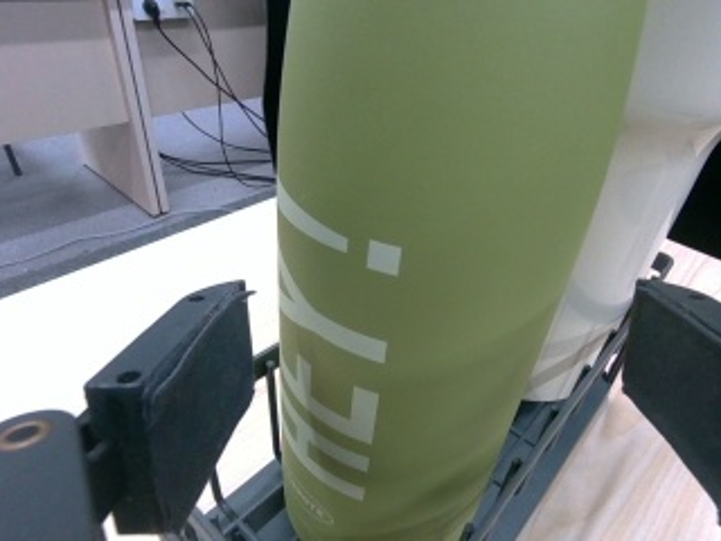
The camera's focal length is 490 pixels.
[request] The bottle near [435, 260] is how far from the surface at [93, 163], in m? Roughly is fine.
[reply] 2.06
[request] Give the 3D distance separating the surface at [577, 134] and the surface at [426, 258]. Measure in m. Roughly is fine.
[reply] 0.03
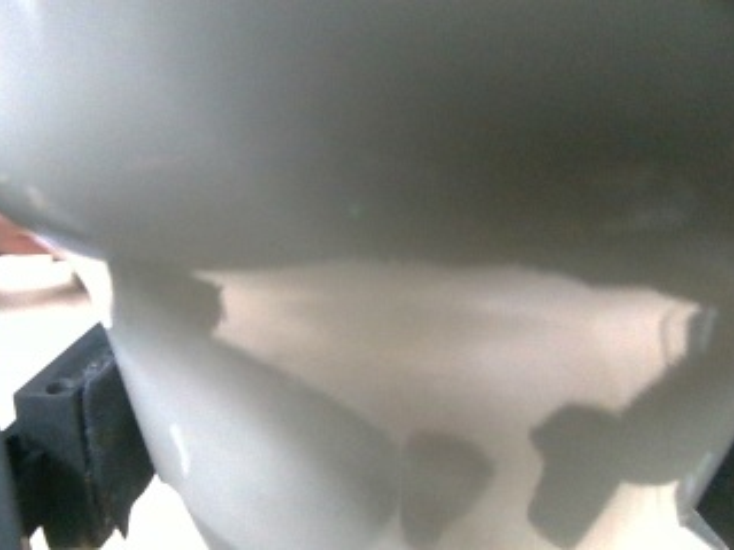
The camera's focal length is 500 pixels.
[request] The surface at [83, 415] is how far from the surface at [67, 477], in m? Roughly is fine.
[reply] 0.01
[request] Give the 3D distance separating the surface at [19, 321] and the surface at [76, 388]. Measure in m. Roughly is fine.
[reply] 0.34
